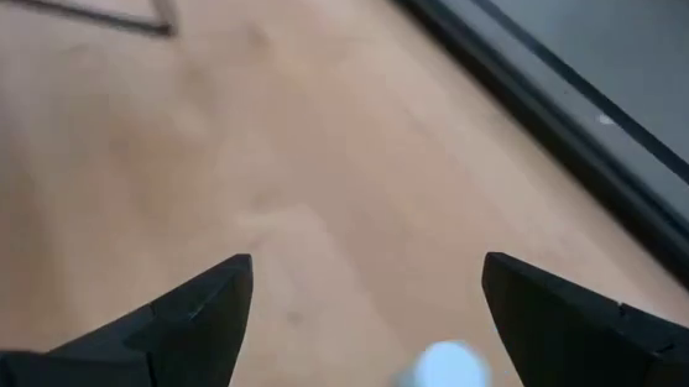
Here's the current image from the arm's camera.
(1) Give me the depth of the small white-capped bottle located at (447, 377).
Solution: Its depth is about 139 millimetres.
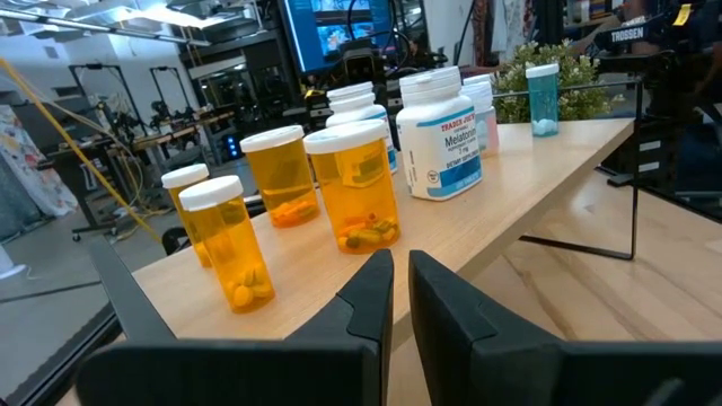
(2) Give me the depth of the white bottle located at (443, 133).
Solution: Its depth is about 240 millimetres.
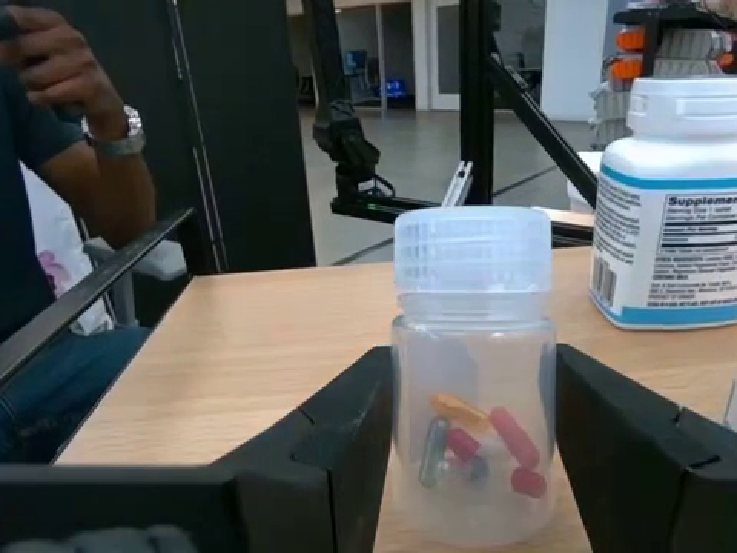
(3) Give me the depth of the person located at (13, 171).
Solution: Its depth is about 721 millimetres.
